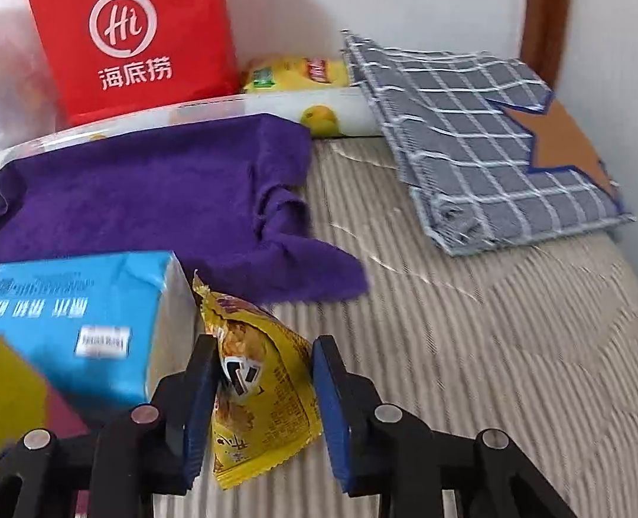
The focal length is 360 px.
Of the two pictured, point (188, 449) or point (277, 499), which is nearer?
point (188, 449)

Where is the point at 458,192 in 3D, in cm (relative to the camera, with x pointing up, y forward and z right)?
(4.9, 26.0, 10.8)

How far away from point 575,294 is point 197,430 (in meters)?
0.283

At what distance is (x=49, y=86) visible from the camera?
1.185ft

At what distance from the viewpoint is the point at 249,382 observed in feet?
0.352

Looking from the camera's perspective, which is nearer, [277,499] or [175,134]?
[277,499]

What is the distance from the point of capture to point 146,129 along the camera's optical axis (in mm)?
337

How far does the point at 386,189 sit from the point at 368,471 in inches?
11.22

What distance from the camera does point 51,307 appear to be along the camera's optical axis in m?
0.145

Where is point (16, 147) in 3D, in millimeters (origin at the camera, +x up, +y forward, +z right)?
(142, 322, -372)

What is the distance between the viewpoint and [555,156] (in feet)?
1.023

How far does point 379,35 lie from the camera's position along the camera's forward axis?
44.5 centimetres

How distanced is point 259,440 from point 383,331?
12.0cm

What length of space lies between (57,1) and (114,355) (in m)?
0.406

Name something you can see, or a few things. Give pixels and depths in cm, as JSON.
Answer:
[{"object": "crinkly yellow foil snack pouch", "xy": [256, 393], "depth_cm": 10.9}, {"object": "grey-and-white striped quilt", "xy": [507, 375], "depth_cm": 19.2}, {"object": "red paper carrier bag", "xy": [135, 27], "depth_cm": 30.0}, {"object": "light-blue plastic-wrapped tissue pack", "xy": [64, 310], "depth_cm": 14.5}]

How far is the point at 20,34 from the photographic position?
12.19 inches

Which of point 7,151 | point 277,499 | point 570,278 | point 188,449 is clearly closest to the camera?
point 188,449

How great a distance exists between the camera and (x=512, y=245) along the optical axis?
9.94 inches
